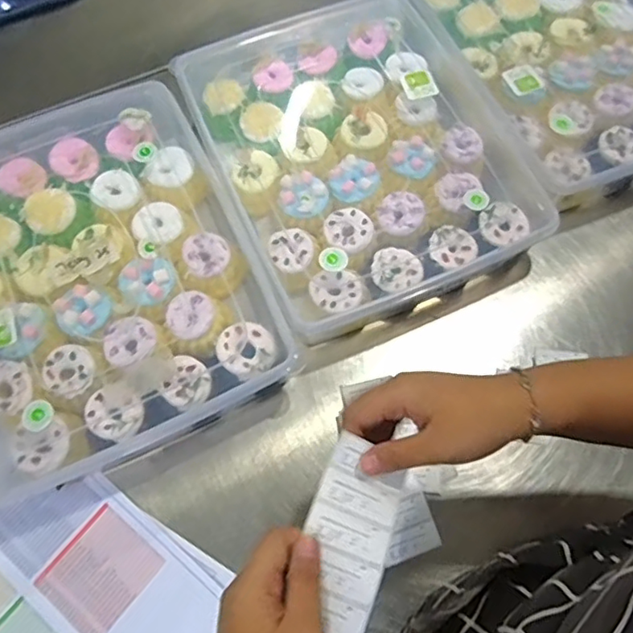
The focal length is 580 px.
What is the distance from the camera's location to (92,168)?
613 mm

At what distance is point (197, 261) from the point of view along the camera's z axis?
0.559 meters

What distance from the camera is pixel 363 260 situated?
0.582 m

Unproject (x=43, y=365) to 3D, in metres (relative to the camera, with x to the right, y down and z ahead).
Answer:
(-0.248, 0.044, 0.532)

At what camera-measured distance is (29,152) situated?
61.5cm

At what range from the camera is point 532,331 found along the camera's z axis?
0.582 metres

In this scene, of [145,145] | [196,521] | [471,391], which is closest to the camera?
[471,391]

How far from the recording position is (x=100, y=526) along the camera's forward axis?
520mm

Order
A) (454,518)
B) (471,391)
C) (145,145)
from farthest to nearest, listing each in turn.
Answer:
(454,518) → (145,145) → (471,391)

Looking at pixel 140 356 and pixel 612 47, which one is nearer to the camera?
pixel 140 356

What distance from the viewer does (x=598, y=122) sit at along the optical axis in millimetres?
628

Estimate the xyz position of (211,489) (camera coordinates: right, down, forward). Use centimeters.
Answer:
(-9.5, 15.7, 53.3)

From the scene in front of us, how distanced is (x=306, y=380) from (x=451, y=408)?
0.745 feet

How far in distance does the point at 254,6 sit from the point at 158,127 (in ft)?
1.225

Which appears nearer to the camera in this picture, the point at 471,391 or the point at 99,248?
the point at 471,391

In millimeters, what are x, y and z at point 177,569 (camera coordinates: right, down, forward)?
(-119, 216, 503)

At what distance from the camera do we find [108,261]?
54.0 cm

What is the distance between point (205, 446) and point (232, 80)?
400 millimetres

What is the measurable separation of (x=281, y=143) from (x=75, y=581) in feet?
1.500

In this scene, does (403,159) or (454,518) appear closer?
(403,159)

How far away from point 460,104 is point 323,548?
49.5cm

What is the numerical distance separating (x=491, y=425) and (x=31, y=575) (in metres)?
0.411

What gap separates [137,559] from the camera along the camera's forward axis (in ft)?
1.667
